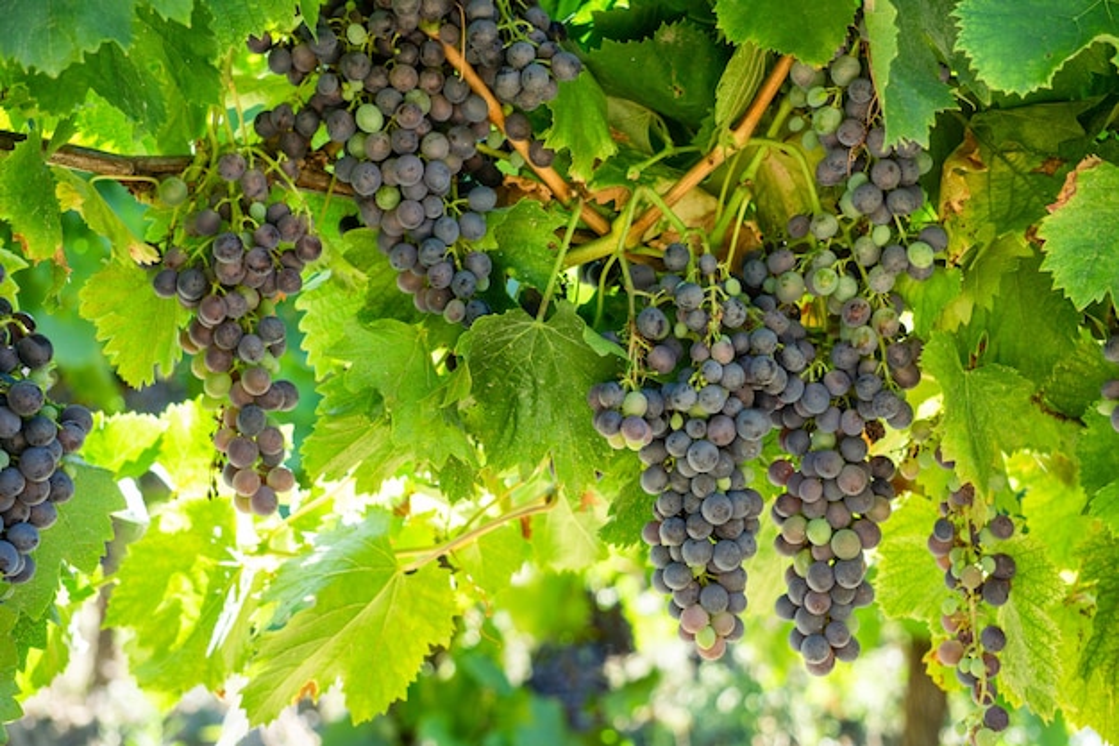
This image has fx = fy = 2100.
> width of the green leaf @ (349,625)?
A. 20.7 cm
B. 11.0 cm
B.
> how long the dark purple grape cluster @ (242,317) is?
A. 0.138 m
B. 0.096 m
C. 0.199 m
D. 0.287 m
A.
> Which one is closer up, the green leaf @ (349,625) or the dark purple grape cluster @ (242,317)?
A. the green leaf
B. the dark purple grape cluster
B.
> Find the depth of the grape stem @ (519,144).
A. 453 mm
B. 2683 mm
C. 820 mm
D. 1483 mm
C.
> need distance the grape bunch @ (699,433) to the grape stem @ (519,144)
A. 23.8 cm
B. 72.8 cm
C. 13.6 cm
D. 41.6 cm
C.
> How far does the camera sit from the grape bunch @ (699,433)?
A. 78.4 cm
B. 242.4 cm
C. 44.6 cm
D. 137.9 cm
A.
